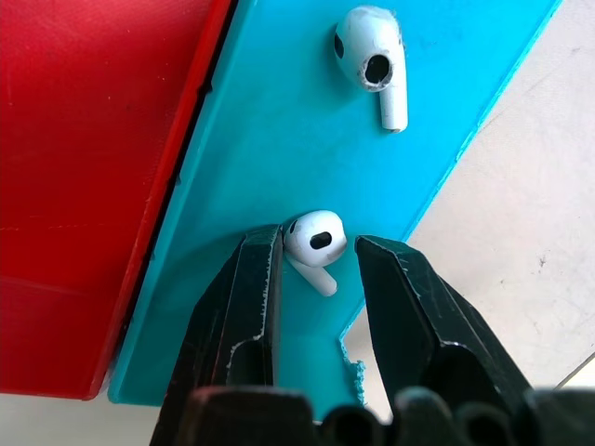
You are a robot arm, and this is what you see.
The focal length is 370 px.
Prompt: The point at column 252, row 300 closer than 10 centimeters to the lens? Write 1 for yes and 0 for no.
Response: 1

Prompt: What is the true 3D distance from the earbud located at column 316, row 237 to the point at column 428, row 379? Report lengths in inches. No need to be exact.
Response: My estimate is 2 inches.

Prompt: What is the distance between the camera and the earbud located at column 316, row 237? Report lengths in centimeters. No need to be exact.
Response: Roughly 10 centimeters.

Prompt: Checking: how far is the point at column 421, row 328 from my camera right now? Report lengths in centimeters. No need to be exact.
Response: Estimated at 6 centimeters.

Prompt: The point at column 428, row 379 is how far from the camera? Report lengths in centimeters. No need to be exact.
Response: I'd say 6 centimeters.

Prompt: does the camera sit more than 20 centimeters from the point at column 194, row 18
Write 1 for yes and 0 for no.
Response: 0

